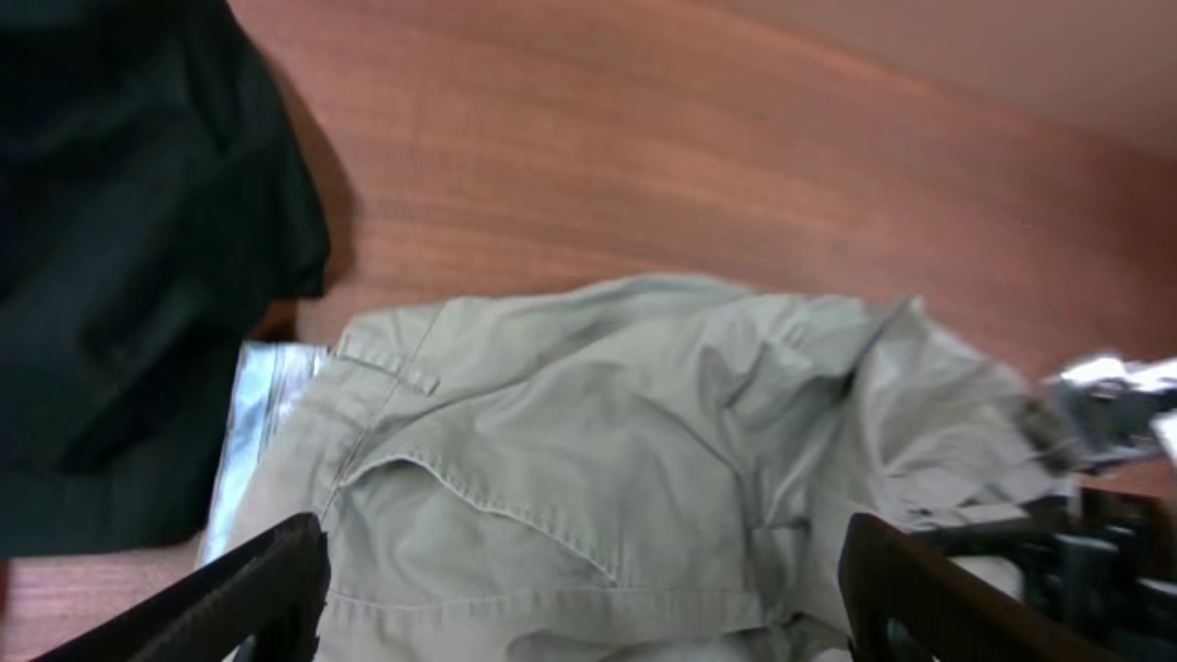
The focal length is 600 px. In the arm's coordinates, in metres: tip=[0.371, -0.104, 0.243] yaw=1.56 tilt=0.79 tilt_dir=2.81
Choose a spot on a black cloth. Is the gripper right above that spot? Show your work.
Black cloth: at (166, 230)
Where the gripper would land: (453, 515)
Gap right in the picture ~ -0.128 m
Gap up in the picture ~ 0.111 m
Picture right, in the arm's axes = (cos(yaw), sin(yaw)) = (cos(1.56), sin(1.56)) = (0.011, 1.000)
Picture up, in the arm's axes = (-sin(yaw), cos(yaw)) = (-1.000, 0.011)
Move = gap right * picture right + gap up * picture up = -0.128 * (0.011, 1.000) + 0.111 * (-1.000, 0.011) = (-0.112, -0.127) m
New position = tip + move = (0.371, -0.104) + (-0.112, -0.127) = (0.259, -0.231) m
Distance to move = sqrt((-0.112)**2 + (-0.127)**2) = 0.169 m
Lined up (within 0.02 m)? 0.169 >= 0.02, so no
